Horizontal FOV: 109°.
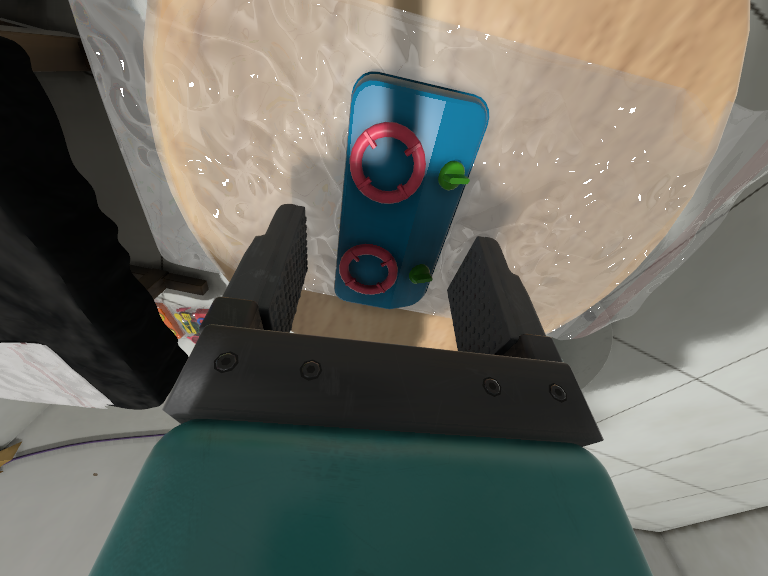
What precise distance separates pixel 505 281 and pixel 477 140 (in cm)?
5.8

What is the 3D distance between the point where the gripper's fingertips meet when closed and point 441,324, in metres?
0.080

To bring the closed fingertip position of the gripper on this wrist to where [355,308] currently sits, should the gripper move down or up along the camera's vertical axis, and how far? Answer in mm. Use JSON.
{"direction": "down", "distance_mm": 30}

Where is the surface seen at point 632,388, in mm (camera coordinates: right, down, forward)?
(637, 258, 706)

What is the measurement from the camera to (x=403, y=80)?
10.3 cm

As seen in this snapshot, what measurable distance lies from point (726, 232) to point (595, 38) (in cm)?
58.2

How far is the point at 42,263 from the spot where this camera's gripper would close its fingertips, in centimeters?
31.8

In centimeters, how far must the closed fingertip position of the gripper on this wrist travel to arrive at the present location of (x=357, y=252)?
1.4

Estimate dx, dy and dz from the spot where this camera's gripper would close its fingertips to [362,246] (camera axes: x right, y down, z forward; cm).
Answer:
(-1.1, -0.4, 0.2)

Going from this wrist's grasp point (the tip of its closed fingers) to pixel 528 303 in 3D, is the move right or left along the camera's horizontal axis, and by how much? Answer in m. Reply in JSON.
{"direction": "right", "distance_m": 0.050}

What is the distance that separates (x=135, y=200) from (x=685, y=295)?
100.4 cm

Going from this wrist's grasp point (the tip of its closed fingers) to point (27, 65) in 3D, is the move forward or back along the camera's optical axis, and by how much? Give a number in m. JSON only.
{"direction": "forward", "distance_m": 0.081}

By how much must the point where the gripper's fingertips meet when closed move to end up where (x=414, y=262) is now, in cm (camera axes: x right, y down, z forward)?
(1.5, 0.3, 1.2)

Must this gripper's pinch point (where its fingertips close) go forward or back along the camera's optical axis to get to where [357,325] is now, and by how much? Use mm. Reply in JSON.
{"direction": "forward", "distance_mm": 63}

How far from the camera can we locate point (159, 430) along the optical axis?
0.787 m

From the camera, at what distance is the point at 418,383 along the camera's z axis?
6.4cm

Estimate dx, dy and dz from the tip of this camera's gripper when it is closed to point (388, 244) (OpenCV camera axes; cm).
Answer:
(0.1, -0.5, 0.3)

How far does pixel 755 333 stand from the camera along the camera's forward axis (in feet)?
1.853

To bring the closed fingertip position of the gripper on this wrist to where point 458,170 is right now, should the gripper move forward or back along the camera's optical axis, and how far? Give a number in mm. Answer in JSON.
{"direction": "back", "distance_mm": 17}

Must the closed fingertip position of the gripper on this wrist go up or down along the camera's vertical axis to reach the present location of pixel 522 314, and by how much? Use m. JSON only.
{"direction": "down", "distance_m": 0.025}
